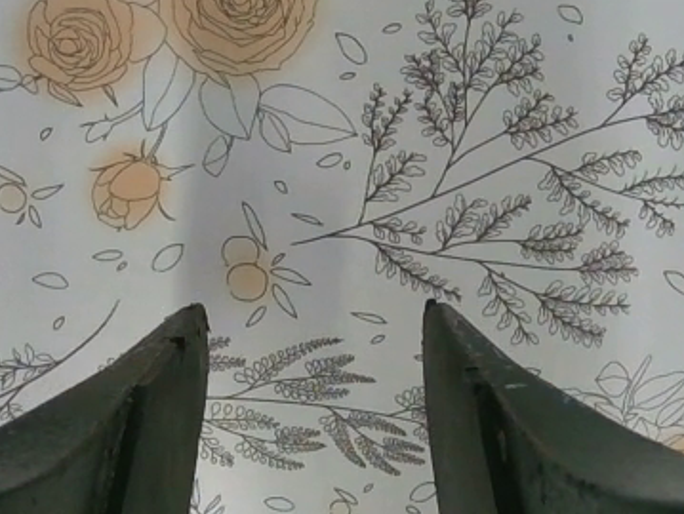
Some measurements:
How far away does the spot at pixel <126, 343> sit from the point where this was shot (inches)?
7.6 in
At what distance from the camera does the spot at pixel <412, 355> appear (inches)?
7.8 in
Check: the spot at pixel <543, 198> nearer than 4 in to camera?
no
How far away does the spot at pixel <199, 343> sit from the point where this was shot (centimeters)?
14.0 cm
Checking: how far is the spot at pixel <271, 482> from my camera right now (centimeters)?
20.2 cm
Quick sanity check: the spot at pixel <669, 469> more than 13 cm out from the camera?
no
